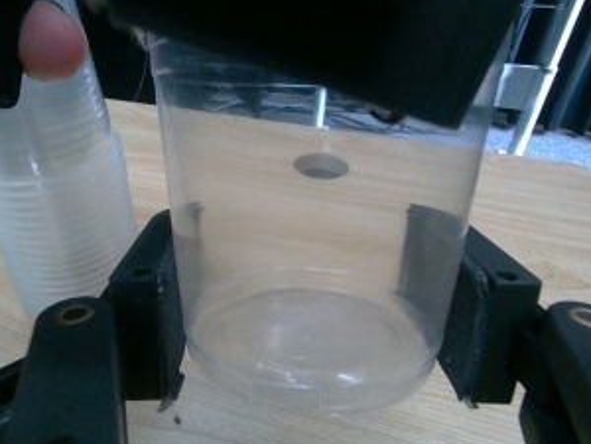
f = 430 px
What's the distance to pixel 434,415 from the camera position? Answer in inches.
approximately 8.0 inches
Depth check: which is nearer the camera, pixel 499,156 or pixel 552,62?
pixel 499,156
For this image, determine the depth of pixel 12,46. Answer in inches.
approximately 3.3 inches
